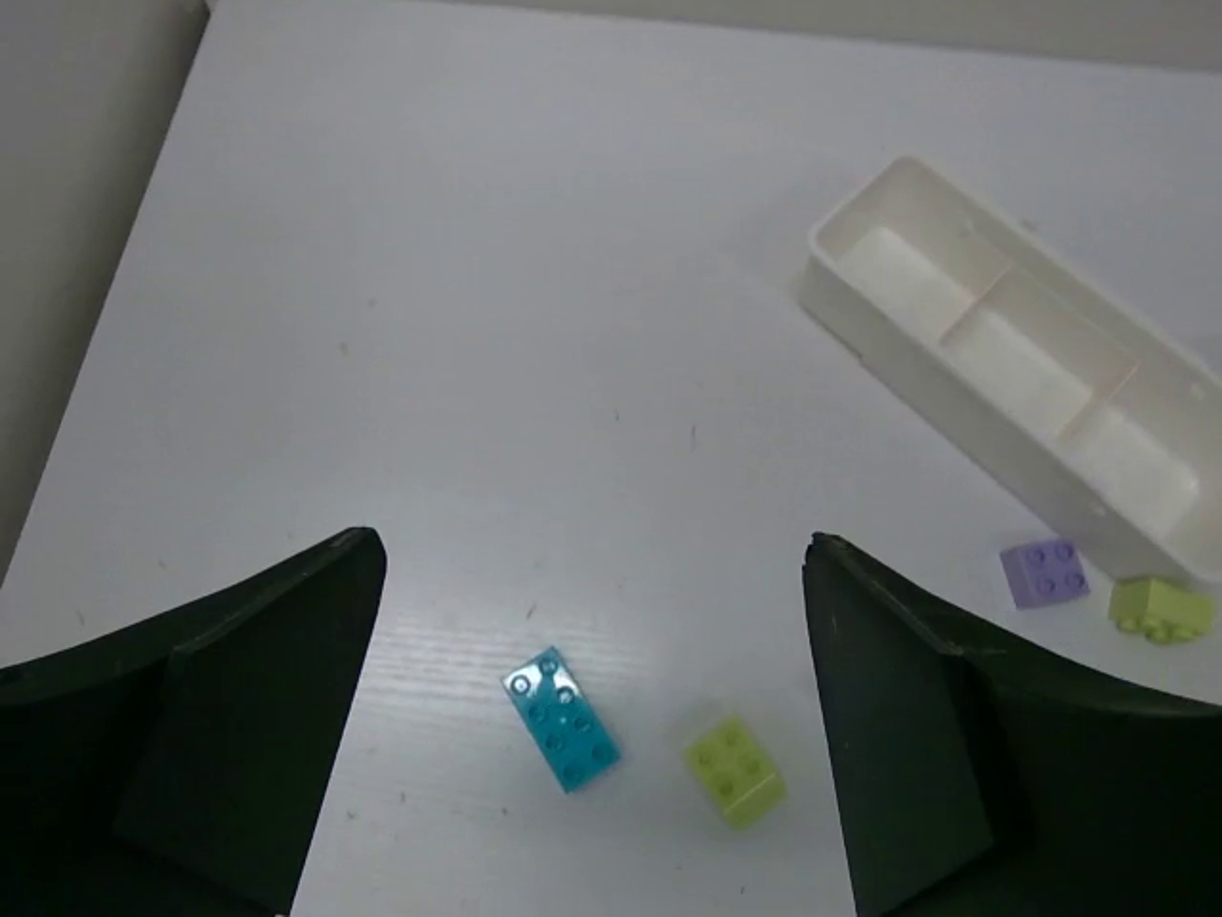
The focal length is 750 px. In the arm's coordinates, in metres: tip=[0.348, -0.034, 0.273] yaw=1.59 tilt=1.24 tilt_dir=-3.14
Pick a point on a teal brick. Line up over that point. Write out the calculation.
Teal brick: pixel (564, 717)
Where the gripper would land: (586, 672)
Gap right in the image: about -0.010 m
Gap up in the image: about -0.024 m
Image right, in the arm's axes = (cos(yaw), sin(yaw)) = (cos(1.59), sin(1.59)) = (-0.019, 1.000)
Image up, in the arm's axes = (-sin(yaw), cos(yaw)) = (-1.000, -0.019)
Move = gap right * image right + gap up * image up = -0.010 * (-0.019, 1.000) + (-0.024) * (-1.000, -0.019) = (0.024, -0.010) m
Goal = tip + move = (0.348, -0.034) + (0.024, -0.010) = (0.372, -0.044) m
Distance to move = sqrt(0.024^2 + (-0.010)^2) = 0.026 m
Lined up to begin with (within 0.02 m)? 0.026 >= 0.02, so no
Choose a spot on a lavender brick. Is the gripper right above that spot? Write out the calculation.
Lavender brick: pixel (1049, 570)
Where the gripper would land: (586, 672)
Gap right in the image: about 0.242 m
Gap up in the image: about 0.049 m
Image right, in the arm's axes = (cos(yaw), sin(yaw)) = (cos(1.59), sin(1.59)) = (-0.019, 1.000)
Image up, in the arm's axes = (-sin(yaw), cos(yaw)) = (-1.000, -0.019)
Move = gap right * image right + gap up * image up = 0.242 * (-0.019, 1.000) + 0.049 * (-1.000, -0.019) = (-0.054, 0.241) m
Goal = tip + move = (0.348, -0.034) + (-0.054, 0.241) = (0.294, 0.207) m
Distance to move = sqrt((-0.054)^2 + 0.241^2) = 0.247 m
Lined up (within 0.02 m)? 0.247 >= 0.02, so no
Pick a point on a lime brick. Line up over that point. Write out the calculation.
Lime brick: pixel (736, 770)
Where the gripper would land: (586, 672)
Gap right in the image: about 0.073 m
Gap up in the image: about -0.047 m
Image right, in the arm's axes = (cos(yaw), sin(yaw)) = (cos(1.59), sin(1.59)) = (-0.019, 1.000)
Image up, in the arm's axes = (-sin(yaw), cos(yaw)) = (-1.000, -0.019)
Move = gap right * image right + gap up * image up = 0.073 * (-0.019, 1.000) + (-0.047) * (-1.000, -0.019) = (0.046, 0.074) m
Goal = tip + move = (0.348, -0.034) + (0.046, 0.074) = (0.394, 0.040) m
Distance to move = sqrt(0.046^2 + 0.074^2) = 0.087 m
Lined up to begin with (within 0.02 m)? 0.087 >= 0.02, so no
